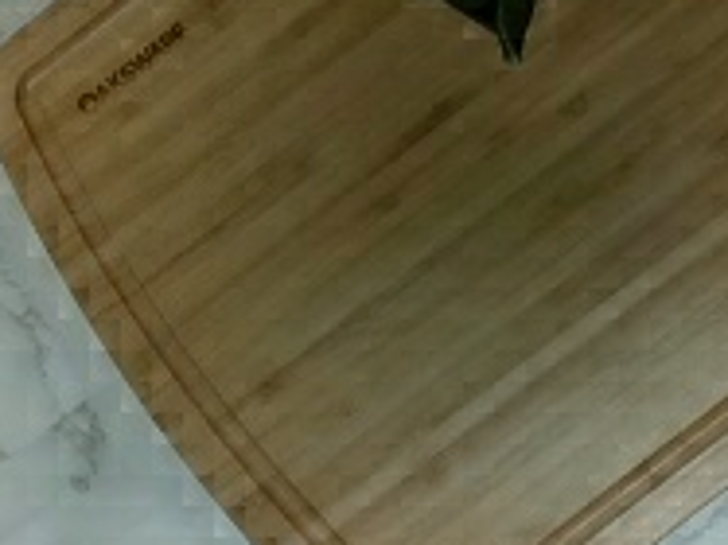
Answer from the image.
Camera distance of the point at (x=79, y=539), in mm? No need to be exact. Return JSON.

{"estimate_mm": 464}

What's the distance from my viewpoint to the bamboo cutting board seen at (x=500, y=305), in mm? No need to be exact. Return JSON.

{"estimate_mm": 430}

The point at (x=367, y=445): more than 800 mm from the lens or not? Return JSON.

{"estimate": false}

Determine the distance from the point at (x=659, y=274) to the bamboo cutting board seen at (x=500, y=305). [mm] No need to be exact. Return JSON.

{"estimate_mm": 58}

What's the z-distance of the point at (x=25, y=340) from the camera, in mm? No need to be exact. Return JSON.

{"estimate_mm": 476}

